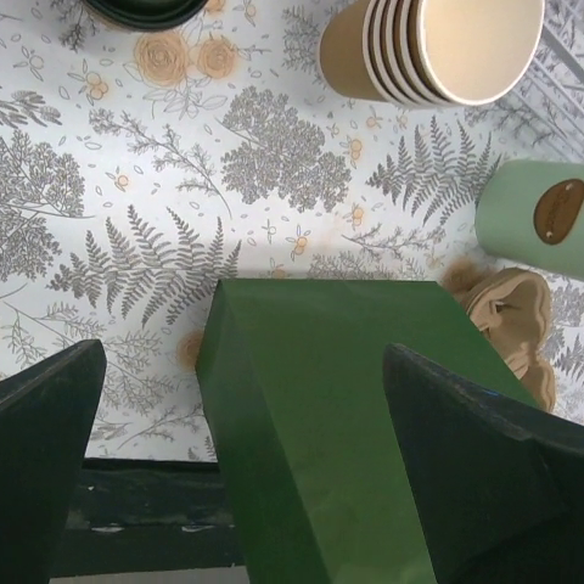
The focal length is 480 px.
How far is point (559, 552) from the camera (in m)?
0.068
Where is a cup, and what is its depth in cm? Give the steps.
Position in the image: (570, 219)
Edges: (558, 272), (566, 163)
Size in the image = √((566 - 558)² + (272 - 163)²) = 109 px
Real size ≈ 9.8 cm
Distance from the camera = focal length × real size / size in the image = 480 × 9.8 / 109 = 43.2 cm
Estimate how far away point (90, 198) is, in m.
0.356
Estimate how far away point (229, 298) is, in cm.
35.8
